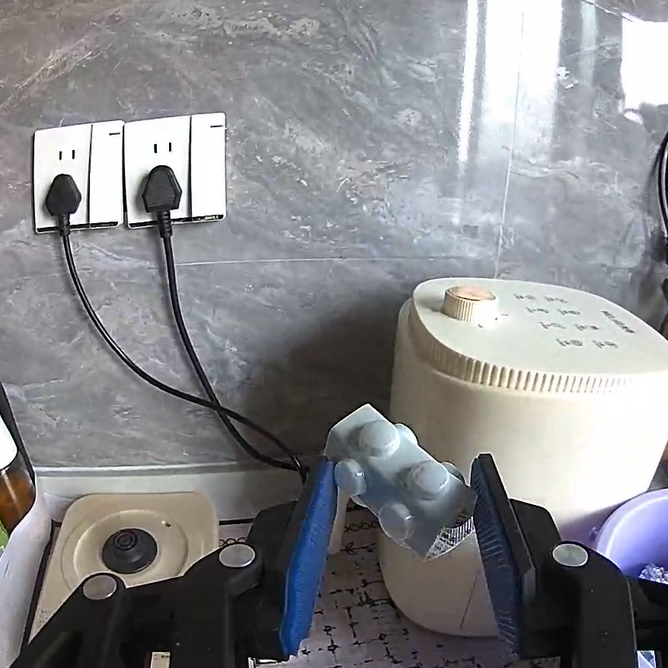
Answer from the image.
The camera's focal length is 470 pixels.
Which direction, right or left, is a sideways-moving arm going if it passes over the cream cooker at (537, 426) before the grey-blue toy brick at (397, 487)?
Answer: Left
If the image were flipped so that left becomes right, which side of the grey-blue toy brick at (397, 487) would the cream cooker at (537, 426) be on, left or right?
Answer: Left
